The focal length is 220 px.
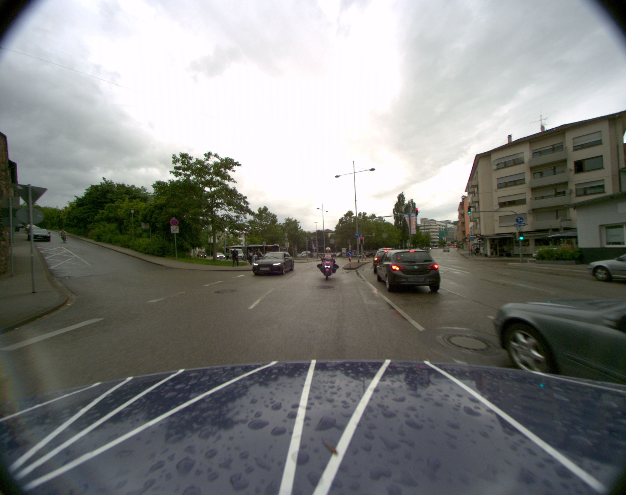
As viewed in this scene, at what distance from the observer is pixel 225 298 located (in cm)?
760

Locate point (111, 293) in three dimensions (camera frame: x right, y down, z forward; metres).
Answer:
(-7.73, 1.67, 8.40)

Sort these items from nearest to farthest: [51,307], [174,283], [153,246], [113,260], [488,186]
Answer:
[51,307] → [174,283] → [113,260] → [153,246] → [488,186]

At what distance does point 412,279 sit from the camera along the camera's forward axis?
7.18 metres

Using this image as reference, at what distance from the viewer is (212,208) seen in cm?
2296

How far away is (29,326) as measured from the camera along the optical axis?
4775mm

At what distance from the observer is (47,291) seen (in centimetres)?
879

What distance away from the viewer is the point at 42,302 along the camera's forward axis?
6.82m

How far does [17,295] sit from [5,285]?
11.2 feet

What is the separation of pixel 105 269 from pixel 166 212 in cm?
868

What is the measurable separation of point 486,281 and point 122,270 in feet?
68.3

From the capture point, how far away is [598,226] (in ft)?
45.8

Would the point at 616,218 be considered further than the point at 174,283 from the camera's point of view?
Yes

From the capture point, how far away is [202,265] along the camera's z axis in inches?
707

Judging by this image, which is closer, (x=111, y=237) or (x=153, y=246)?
(x=153, y=246)

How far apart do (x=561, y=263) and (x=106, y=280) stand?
30.0 m

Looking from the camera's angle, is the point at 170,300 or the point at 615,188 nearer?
the point at 170,300

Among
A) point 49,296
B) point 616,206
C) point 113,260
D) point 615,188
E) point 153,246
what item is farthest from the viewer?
point 615,188

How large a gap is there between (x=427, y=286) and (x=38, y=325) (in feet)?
33.3

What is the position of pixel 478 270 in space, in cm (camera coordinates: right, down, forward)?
(1108, 140, 1487)

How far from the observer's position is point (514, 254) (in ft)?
107

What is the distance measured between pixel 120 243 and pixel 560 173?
61606 millimetres

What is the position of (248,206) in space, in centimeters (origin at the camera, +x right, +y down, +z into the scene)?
(-711, -476, 2391)
